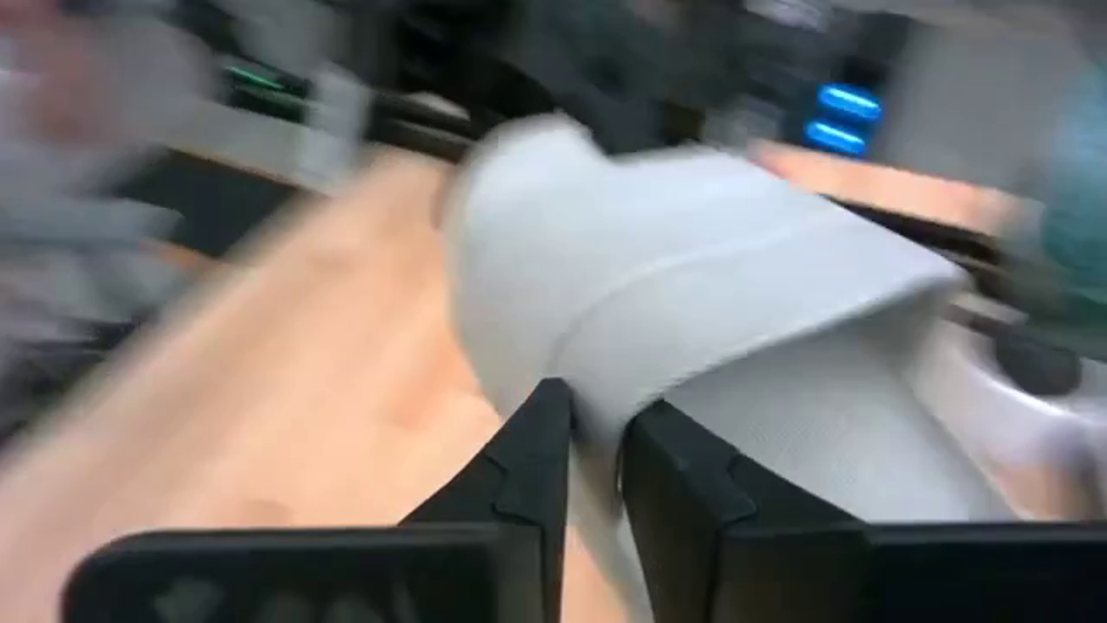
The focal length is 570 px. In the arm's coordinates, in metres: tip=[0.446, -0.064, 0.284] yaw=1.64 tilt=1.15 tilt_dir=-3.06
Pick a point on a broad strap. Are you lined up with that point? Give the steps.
Broad strap: at (597, 390)
Going straight down, the gripper lands at: (605, 403)
Offset right in the image ≈ -0.002 m
Offset up in the image ≈ -0.004 m
Image right, in the arm's axes = (cos(yaw), sin(yaw)) = (cos(1.64), sin(1.64)) = (-0.069, 0.998)
Image up, in the arm's axes = (-sin(yaw), cos(yaw)) = (-0.998, -0.069)
Move = offset right · image right + offset up · image up = -0.002 · (-0.069, 0.998) + (-0.004) · (-0.998, -0.069) = (0.004, -0.002) m
New position = tip + move = (0.446, -0.064) + (0.004, -0.002) = (0.450, -0.066) m
Distance to move = √(0.004² + (-0.002)²) = 0.004 m
Lined up (within 0.02 m)? 0.004 < 0.02, so yes
